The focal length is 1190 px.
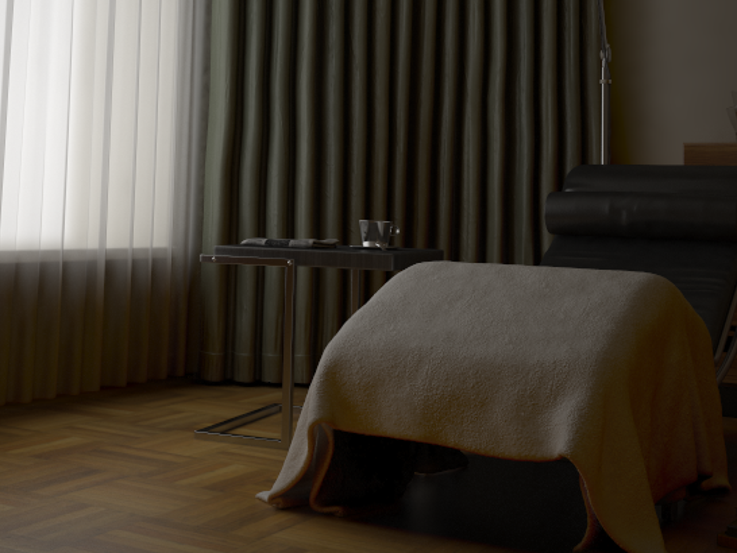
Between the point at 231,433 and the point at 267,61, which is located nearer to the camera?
the point at 231,433

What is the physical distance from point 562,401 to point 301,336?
205 cm

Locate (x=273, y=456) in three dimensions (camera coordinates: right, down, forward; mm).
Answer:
(-244, 451, 3118)

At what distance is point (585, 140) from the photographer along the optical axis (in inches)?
182

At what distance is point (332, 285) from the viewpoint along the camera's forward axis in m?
4.29

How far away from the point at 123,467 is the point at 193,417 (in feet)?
2.33

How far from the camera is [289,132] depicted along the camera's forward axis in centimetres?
430

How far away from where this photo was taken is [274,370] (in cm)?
424

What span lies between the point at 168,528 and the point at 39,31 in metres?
1.70

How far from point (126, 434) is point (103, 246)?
2.32 ft

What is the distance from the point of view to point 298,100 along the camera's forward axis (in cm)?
424

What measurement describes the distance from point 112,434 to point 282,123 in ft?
4.55

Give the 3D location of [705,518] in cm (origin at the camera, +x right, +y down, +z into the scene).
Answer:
(71, 50, 270)

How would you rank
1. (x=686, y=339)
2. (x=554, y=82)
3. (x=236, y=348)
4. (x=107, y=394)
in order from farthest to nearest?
(x=554, y=82)
(x=236, y=348)
(x=107, y=394)
(x=686, y=339)

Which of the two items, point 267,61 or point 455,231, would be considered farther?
point 455,231

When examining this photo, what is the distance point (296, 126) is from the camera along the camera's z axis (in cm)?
426

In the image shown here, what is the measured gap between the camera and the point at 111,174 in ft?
12.6

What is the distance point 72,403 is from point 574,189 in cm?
171

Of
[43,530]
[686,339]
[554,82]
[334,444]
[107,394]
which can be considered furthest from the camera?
[554,82]

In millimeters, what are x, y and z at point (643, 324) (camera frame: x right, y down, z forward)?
(544, 89, 2470)

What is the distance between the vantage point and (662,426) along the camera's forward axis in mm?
2567

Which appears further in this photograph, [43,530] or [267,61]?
[267,61]

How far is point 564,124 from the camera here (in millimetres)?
4579
